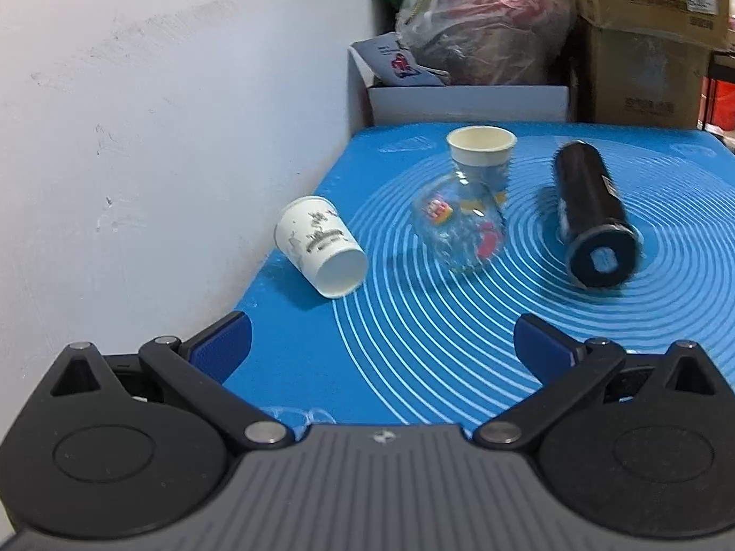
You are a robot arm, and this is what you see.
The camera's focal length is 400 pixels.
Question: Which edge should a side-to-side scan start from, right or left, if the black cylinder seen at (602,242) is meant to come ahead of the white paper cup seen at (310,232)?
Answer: right

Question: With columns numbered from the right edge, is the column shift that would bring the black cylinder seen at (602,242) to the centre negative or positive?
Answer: positive

